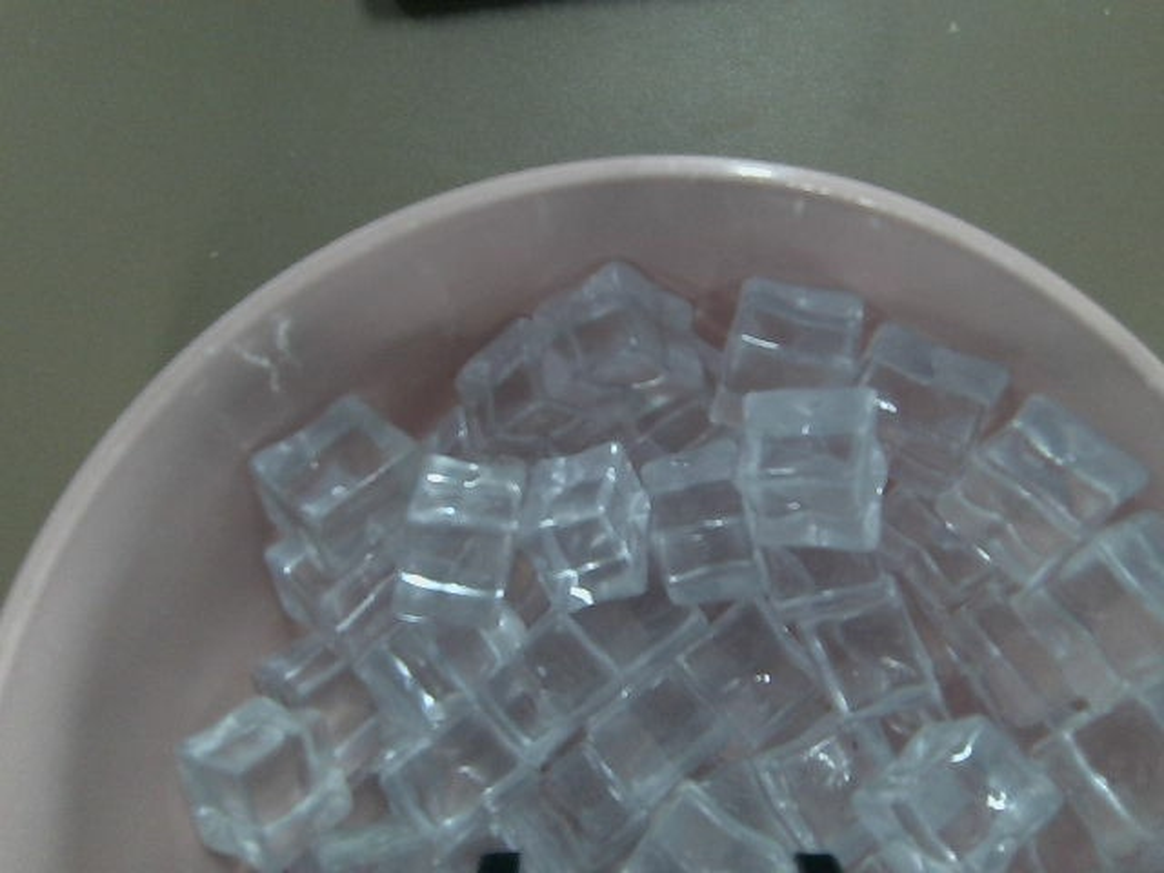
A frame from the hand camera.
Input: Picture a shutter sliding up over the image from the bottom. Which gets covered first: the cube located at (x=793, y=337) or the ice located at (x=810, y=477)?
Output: the ice
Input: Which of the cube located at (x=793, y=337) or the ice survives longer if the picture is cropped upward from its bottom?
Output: the cube
